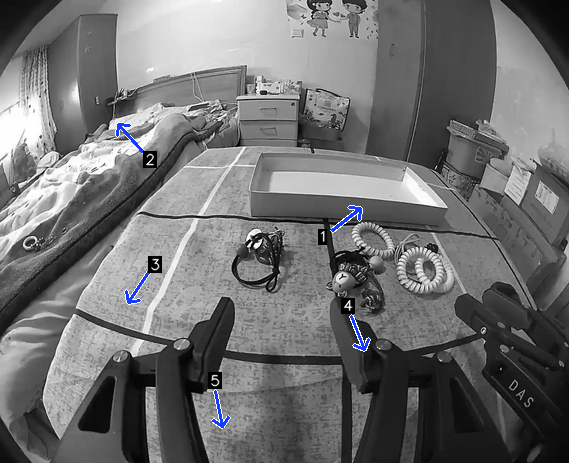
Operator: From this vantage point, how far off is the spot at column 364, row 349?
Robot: Roughly 0.074 meters.
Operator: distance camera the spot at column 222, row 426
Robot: Roughly 0.097 meters.
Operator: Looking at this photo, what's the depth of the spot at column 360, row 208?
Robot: Roughly 0.247 meters.
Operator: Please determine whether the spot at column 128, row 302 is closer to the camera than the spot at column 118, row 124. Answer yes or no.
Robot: Yes.
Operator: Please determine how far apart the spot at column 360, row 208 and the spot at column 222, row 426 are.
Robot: Roughly 0.252 meters.
